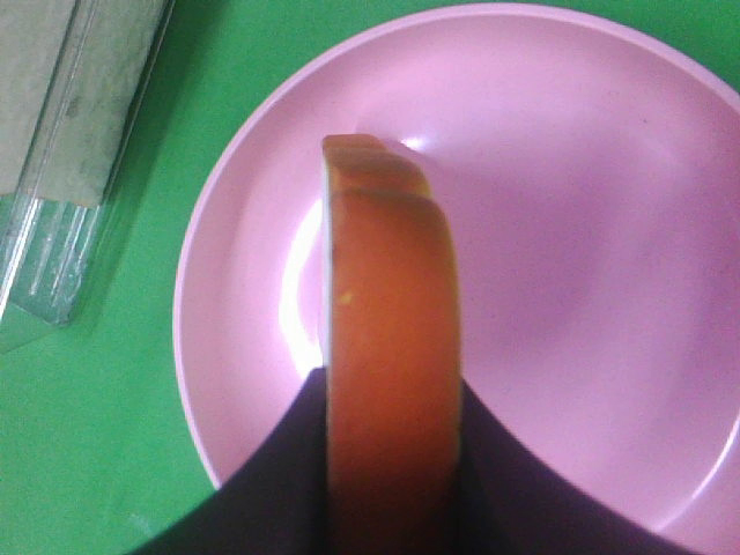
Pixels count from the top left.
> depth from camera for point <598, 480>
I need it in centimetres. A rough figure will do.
Roughly 19 cm.
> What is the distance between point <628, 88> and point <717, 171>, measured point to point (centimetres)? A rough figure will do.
Roughly 4 cm.
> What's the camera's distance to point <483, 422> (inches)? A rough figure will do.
Roughly 4 in.
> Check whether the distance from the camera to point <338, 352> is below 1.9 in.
No.
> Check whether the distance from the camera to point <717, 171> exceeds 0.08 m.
Yes.
